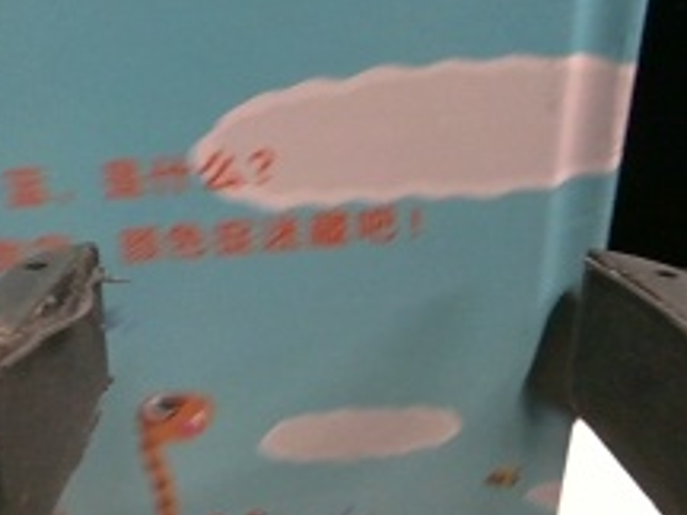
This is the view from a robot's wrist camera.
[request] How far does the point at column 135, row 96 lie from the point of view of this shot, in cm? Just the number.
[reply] 9.3
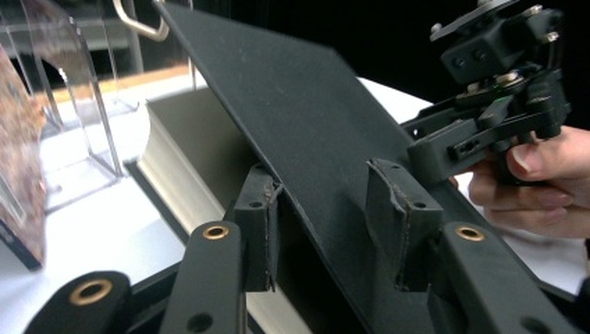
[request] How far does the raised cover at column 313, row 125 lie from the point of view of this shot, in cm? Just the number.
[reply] 16.4
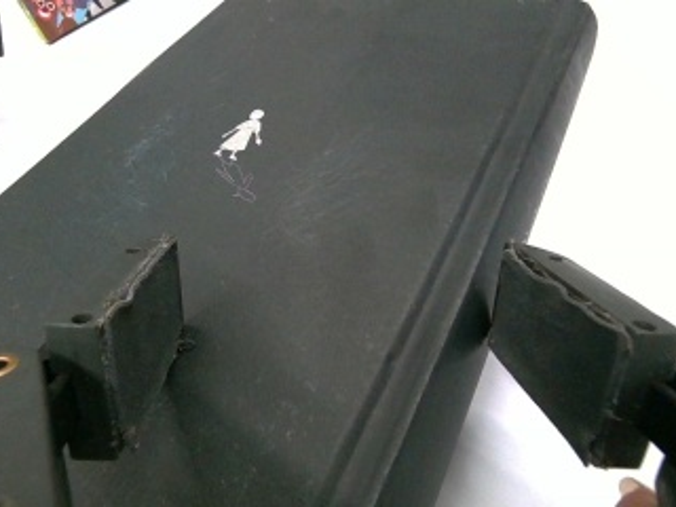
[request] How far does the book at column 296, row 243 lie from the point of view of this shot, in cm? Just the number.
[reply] 9.9
